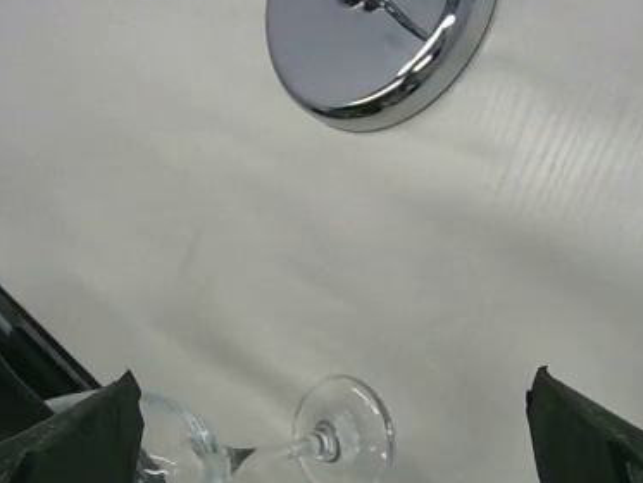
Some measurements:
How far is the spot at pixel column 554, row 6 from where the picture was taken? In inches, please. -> Around 12.4in
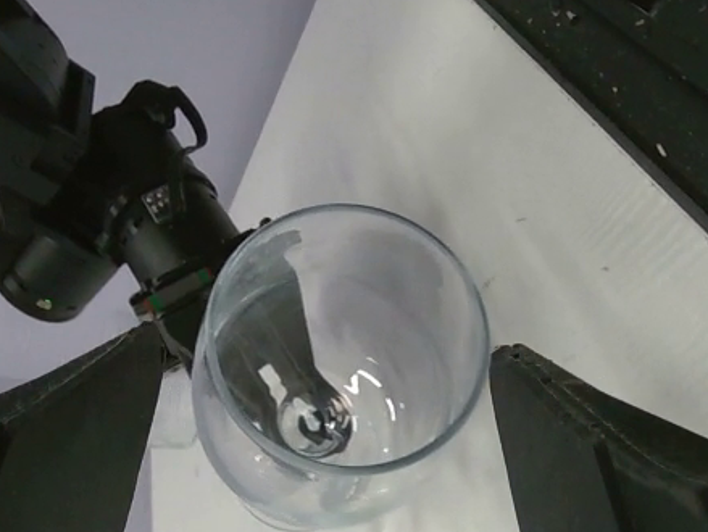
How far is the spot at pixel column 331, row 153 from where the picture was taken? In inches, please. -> Around 19.2in
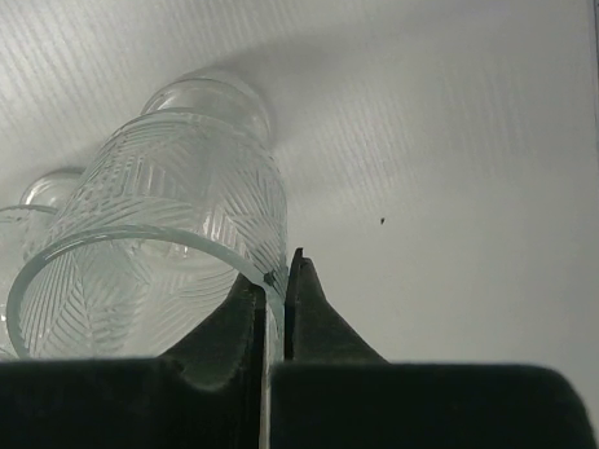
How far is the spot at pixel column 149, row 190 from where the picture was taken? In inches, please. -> Around 4.7in
